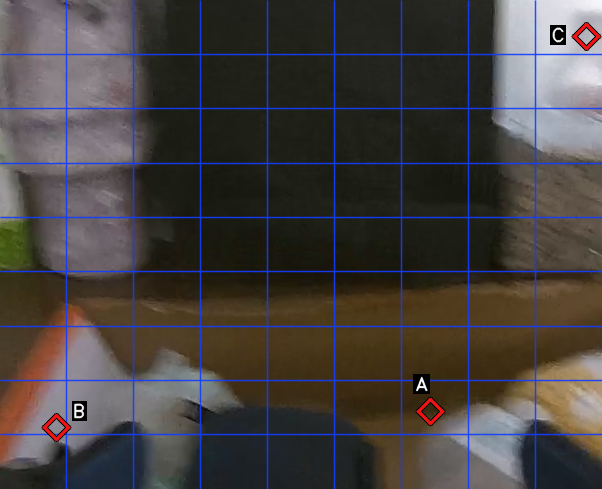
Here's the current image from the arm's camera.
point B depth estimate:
23 cm
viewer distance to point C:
51 cm
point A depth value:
32 cm
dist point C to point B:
53 cm
